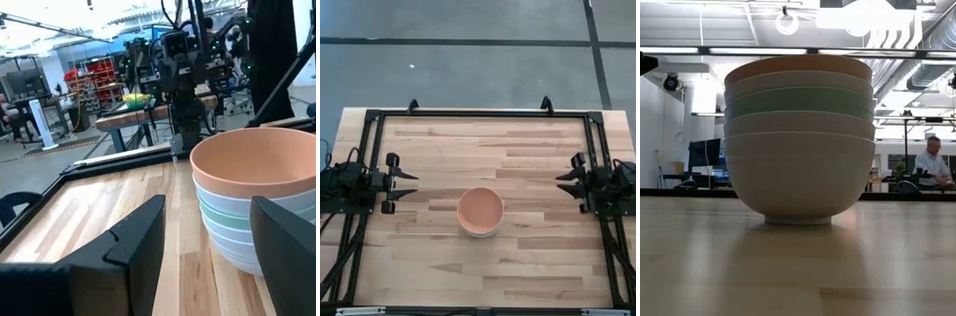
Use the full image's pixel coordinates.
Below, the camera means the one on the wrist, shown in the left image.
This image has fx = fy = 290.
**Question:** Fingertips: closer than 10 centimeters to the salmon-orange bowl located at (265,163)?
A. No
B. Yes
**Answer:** A. No

